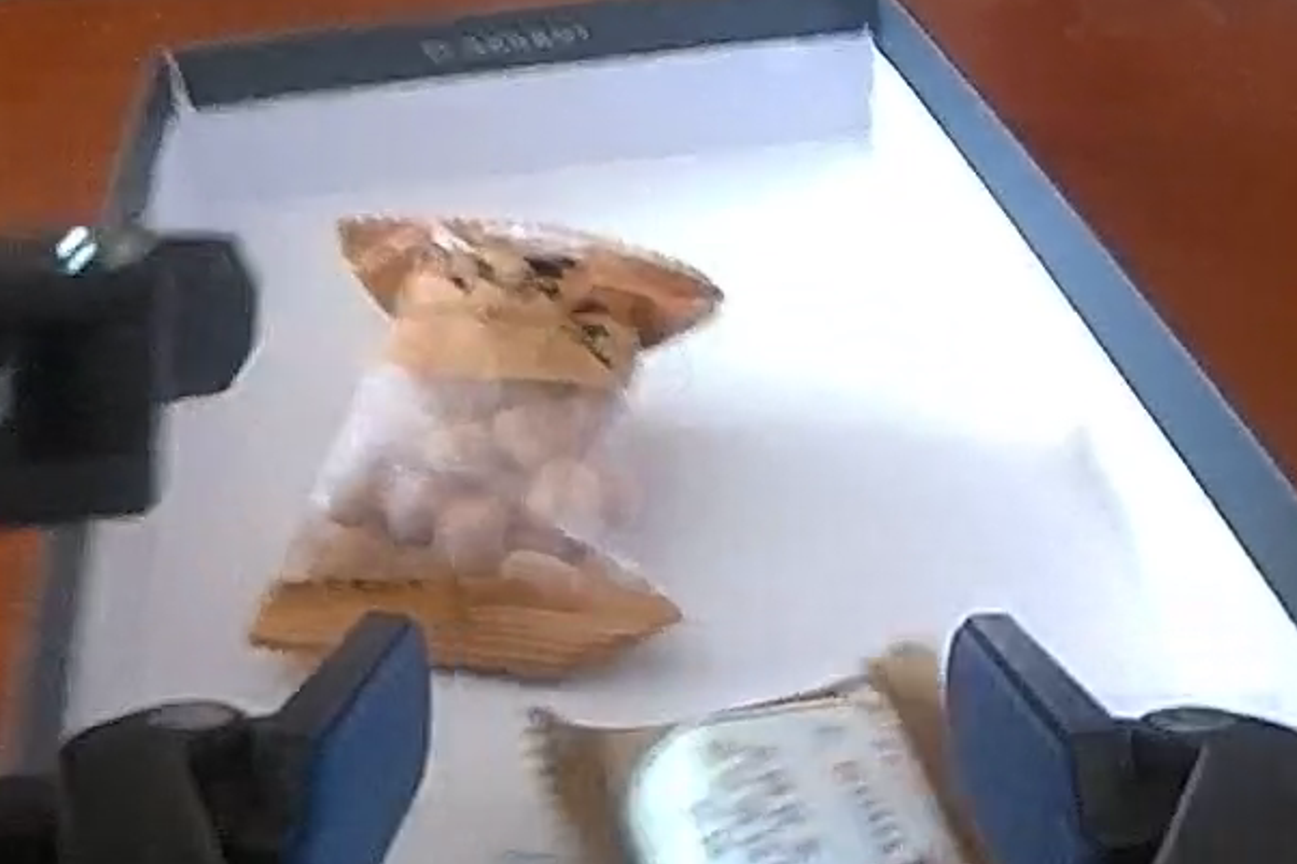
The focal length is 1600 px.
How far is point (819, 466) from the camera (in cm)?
28.1
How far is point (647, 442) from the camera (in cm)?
28.7
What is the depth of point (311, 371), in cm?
30.6
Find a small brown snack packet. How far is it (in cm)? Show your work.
Position in the image: (475, 494)
Edges: (458, 669), (515, 226)
Span in the image = sqrt((515 - 458)^2 + (669 - 226)^2) = 447 px
True span: about 6.9 cm
Depth = focal length * true span / span in the image = 1600 * 6.9 / 447 = 24.7 cm
